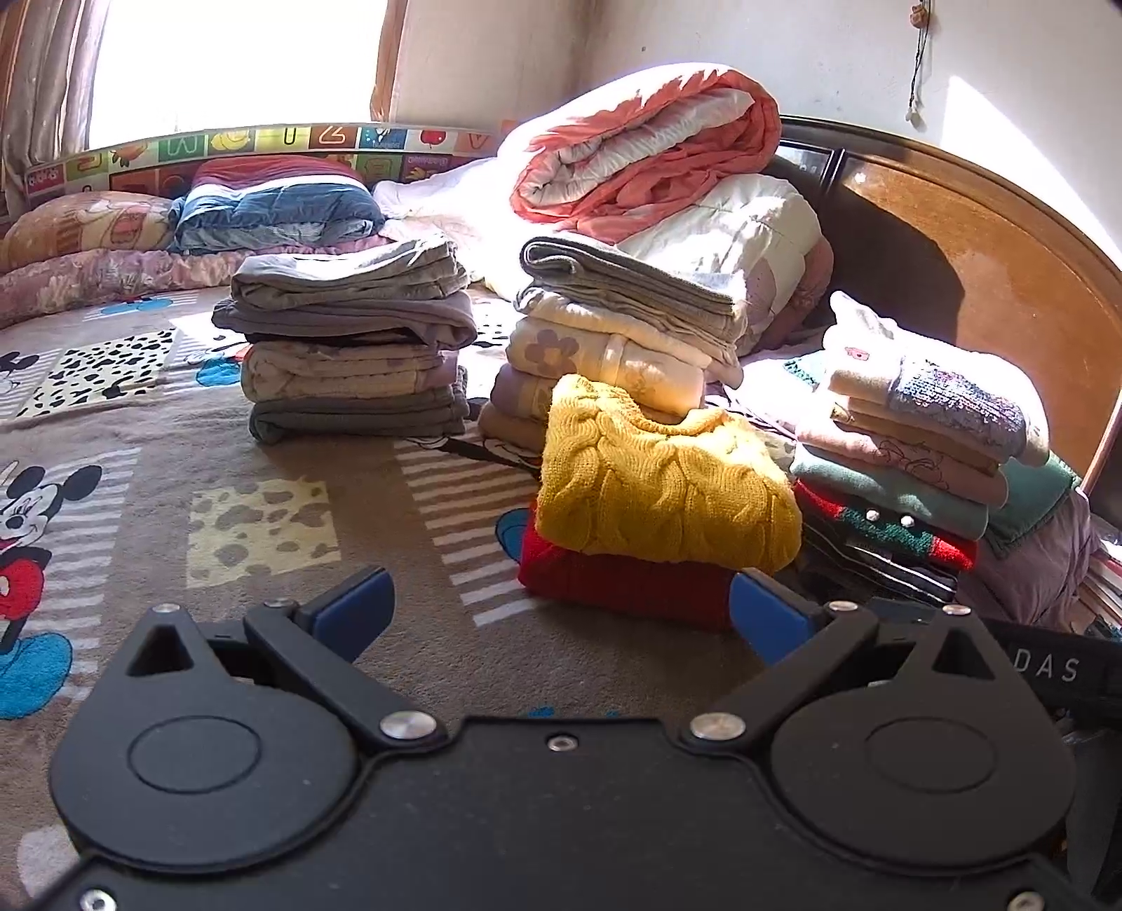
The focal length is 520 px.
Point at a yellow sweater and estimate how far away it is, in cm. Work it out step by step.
Position in the image: (632, 485)
Endpoints: (543, 458), (792, 495)
Size in the image = √((792 - 543)² + (495 - 458)²) = 252 px
Physical size ≈ 17.5 cm
Depth = focal length × physical size / size in the image = 520 × 17.5 / 252 = 36.1 cm
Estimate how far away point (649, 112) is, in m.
0.805
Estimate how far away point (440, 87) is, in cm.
144.4
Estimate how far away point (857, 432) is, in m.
0.384
